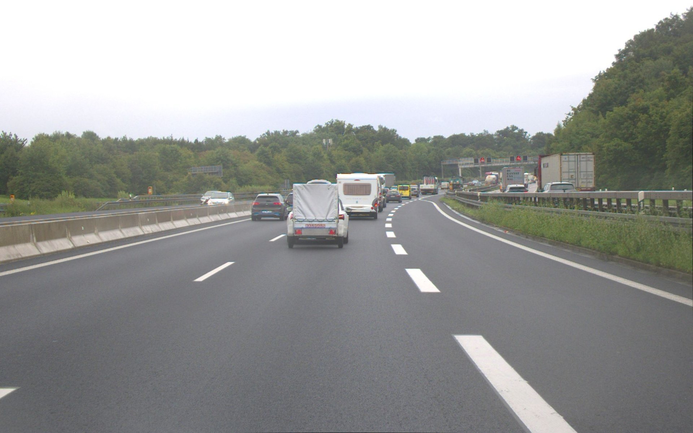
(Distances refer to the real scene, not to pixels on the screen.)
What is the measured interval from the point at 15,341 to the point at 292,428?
17.9 ft

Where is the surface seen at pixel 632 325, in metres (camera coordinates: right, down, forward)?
(3.39, 1.33, 14.55)

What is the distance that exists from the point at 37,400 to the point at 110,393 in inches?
23.6

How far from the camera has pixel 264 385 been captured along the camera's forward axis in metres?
9.92

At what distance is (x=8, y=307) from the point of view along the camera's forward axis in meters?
16.4

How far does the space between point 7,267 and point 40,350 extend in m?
13.6

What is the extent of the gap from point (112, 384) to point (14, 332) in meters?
4.02

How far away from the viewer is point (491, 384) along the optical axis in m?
10.1

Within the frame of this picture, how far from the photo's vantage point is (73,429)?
8038mm

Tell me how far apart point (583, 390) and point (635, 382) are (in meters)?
0.66

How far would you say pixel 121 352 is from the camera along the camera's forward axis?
1187 centimetres

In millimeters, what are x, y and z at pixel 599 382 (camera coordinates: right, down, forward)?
(2093, 1388, 10128)

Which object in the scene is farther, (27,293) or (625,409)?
(27,293)

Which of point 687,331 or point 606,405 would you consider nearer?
point 606,405

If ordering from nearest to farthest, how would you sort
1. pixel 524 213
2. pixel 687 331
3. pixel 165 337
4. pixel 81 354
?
1. pixel 81 354
2. pixel 165 337
3. pixel 687 331
4. pixel 524 213

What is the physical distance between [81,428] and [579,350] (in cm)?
584

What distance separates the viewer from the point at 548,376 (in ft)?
34.7

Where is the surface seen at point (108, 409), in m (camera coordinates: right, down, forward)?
(-1.67, 1.39, 8.76)

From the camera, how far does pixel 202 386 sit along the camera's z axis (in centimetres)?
985

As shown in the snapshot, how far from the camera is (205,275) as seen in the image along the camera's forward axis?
22937 millimetres

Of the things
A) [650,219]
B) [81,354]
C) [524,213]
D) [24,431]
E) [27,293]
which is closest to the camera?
[24,431]

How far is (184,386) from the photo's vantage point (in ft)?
32.2

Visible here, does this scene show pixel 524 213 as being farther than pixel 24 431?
Yes
